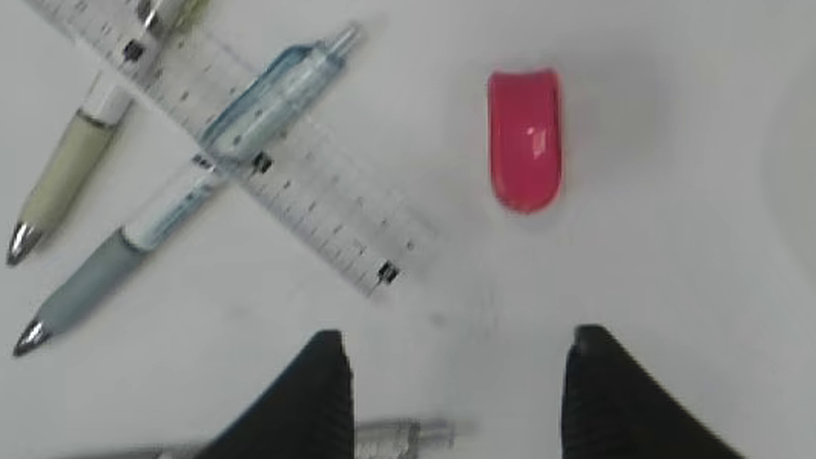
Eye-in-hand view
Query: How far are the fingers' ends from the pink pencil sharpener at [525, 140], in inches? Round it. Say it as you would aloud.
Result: Three inches.
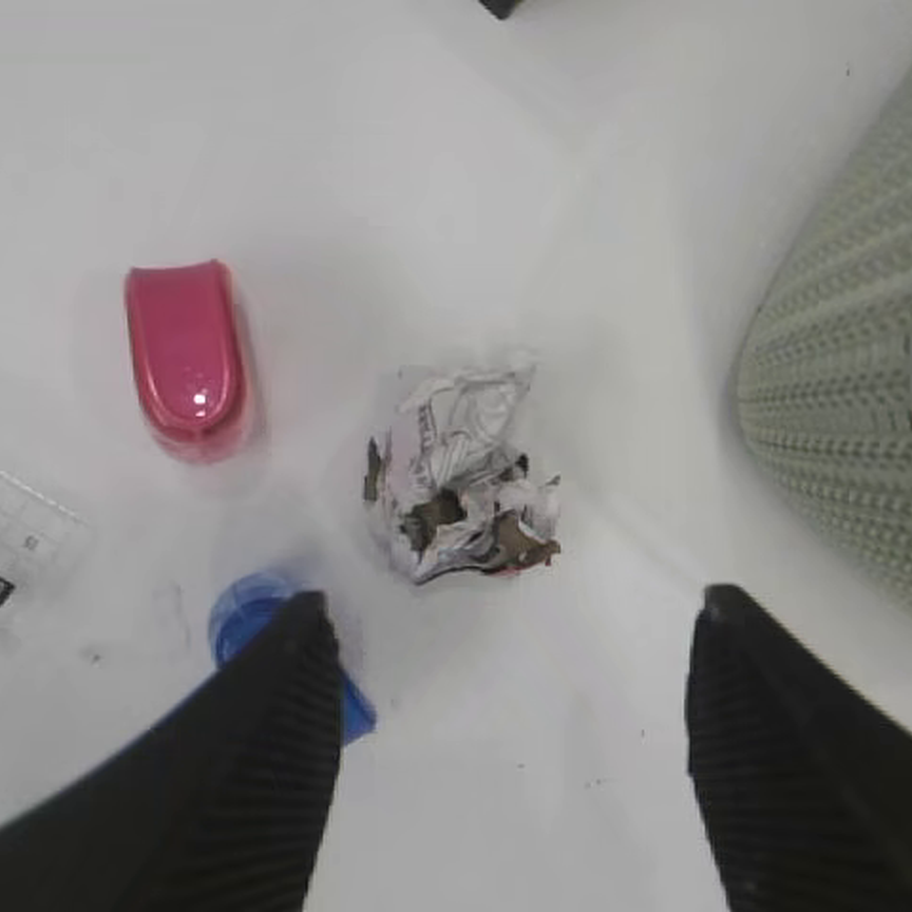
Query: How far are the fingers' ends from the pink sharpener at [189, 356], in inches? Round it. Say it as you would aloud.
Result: Three inches.
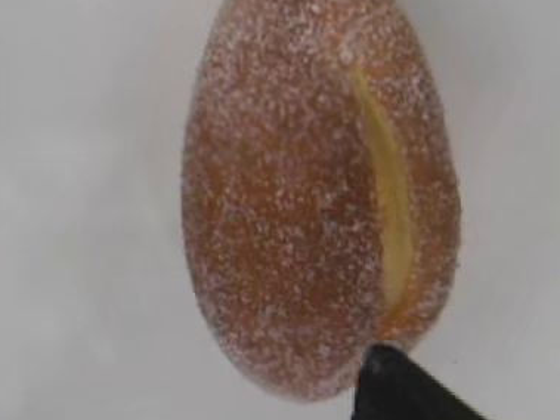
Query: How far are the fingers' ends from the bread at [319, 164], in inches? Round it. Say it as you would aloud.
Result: Two inches.
